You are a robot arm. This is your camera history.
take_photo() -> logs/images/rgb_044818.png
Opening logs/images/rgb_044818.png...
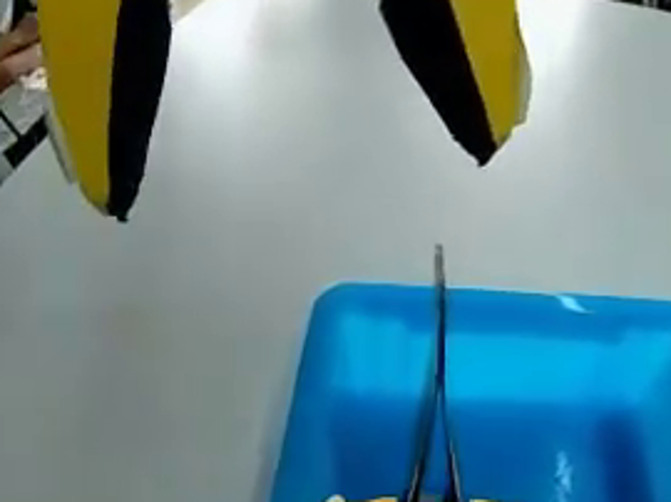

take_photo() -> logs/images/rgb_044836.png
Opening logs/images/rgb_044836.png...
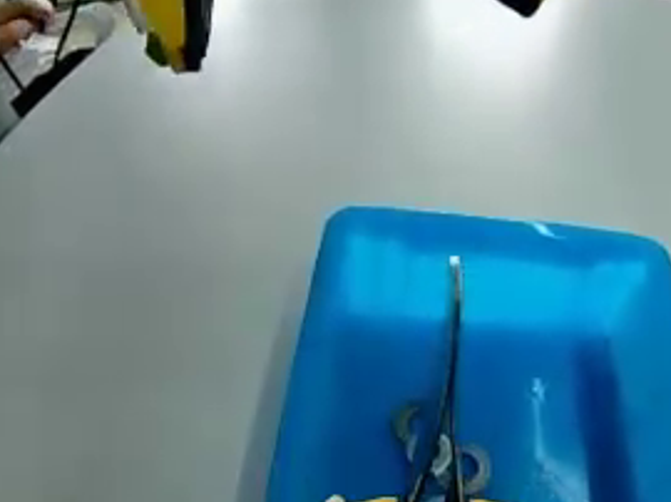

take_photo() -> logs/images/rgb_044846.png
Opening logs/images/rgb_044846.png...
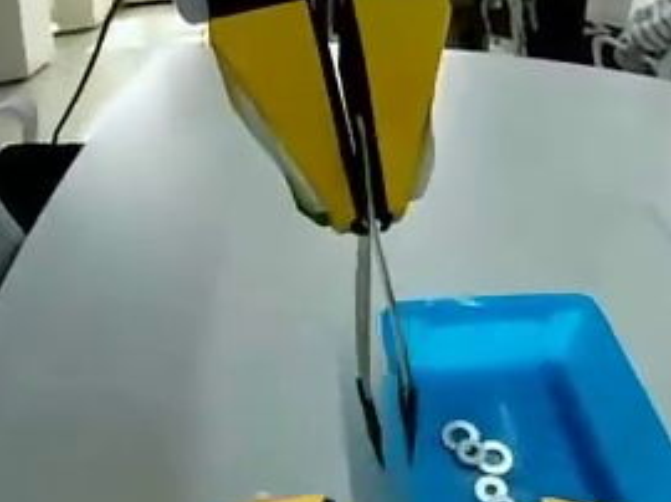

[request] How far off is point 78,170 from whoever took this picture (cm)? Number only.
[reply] 47.5
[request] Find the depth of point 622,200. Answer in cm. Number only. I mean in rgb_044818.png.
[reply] 26.2
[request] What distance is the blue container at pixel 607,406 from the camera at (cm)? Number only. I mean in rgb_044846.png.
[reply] 24.0
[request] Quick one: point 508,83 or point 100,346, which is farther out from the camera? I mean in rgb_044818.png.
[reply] point 100,346
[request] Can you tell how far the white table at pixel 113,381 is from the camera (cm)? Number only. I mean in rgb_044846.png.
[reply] 28.4
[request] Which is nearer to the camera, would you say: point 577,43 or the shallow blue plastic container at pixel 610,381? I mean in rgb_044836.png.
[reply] shallow blue plastic container at pixel 610,381
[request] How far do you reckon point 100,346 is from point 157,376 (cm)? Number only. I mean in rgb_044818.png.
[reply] 3.6
